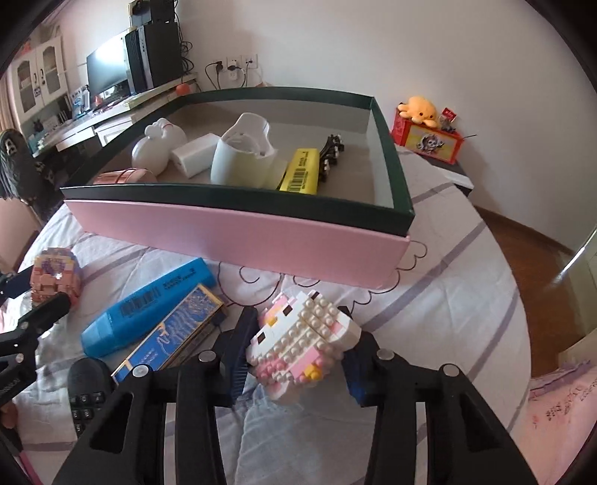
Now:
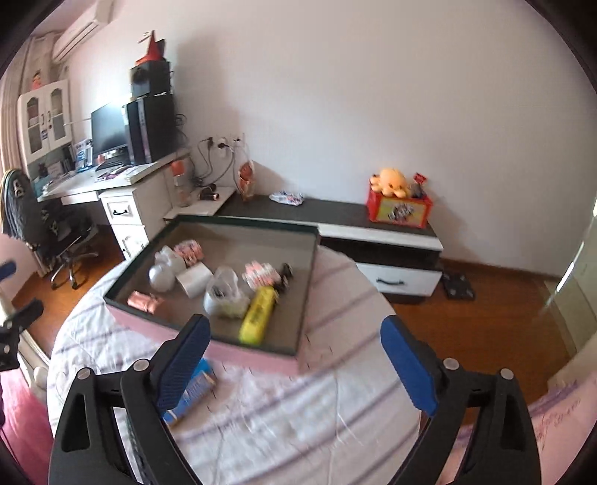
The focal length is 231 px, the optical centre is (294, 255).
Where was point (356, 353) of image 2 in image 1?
[458, 254]
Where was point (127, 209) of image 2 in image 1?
hidden
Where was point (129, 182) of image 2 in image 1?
[127, 107]
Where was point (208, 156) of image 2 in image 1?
[217, 80]
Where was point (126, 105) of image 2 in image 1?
[124, 36]
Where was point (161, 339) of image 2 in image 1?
[133, 237]
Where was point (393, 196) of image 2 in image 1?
[422, 125]
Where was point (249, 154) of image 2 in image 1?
[262, 76]
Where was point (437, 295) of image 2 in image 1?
hidden
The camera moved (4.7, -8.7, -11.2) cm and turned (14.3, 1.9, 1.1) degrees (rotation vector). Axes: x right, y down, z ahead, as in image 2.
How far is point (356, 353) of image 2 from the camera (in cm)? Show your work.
Match in image 1: (458, 254)
Lens distortion: too large to triangulate
Depth ~ 25.9 cm
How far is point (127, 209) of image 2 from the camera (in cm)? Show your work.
Match in image 1: hidden, so can't triangulate
Depth ~ 90.7 cm
